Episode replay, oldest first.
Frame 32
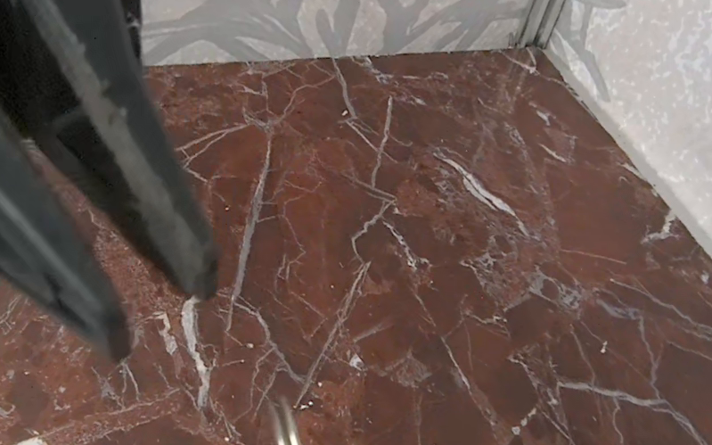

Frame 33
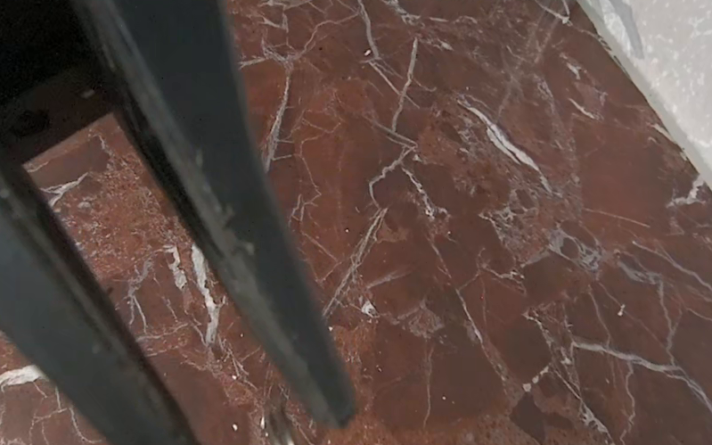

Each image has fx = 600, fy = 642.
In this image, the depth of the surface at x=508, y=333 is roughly 18 in.
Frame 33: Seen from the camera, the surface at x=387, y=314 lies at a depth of 17 in.
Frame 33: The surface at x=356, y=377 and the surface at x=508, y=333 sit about 5 in from each other.
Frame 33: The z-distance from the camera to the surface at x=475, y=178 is 21 in.
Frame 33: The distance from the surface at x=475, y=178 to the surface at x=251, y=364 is 10 in.
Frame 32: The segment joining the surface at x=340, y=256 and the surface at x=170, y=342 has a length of 6 in.
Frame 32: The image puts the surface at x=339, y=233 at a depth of 21 in.
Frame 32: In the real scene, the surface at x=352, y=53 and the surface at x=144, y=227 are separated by 28 in, point to point.
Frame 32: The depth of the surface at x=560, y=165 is 25 in.
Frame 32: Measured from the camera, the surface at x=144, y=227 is 4 in away.
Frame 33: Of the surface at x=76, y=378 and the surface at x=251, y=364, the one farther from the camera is the surface at x=251, y=364.
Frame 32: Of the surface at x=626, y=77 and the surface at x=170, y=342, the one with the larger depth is the surface at x=626, y=77.
